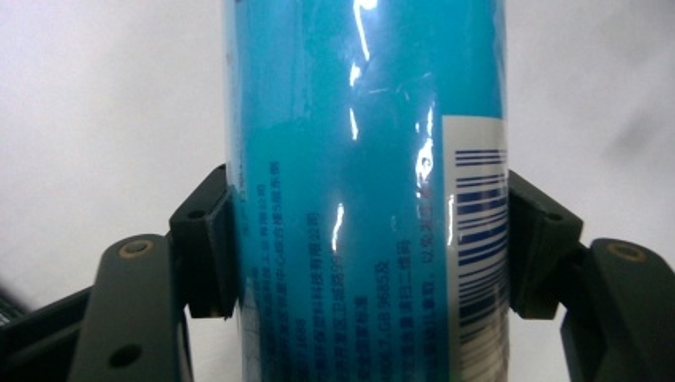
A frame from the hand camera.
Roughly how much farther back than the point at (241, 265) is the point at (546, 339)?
9.5 centimeters.
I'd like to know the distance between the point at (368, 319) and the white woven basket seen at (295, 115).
No white woven basket visible.
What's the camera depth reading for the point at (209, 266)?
7.7 centimeters.
